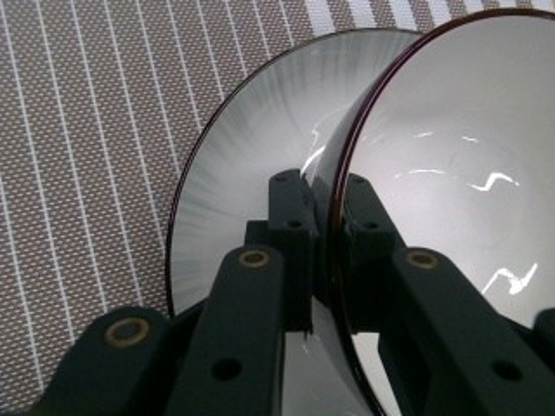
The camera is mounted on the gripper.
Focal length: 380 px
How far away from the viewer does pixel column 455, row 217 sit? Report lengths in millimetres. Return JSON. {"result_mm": 144}
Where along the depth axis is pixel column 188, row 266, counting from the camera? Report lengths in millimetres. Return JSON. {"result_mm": 127}
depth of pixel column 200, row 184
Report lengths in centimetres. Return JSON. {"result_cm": 13.0}
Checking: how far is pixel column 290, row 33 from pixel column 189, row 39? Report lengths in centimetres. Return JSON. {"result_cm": 4.6}
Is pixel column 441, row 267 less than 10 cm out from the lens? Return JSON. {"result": true}
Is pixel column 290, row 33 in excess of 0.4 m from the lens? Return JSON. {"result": false}
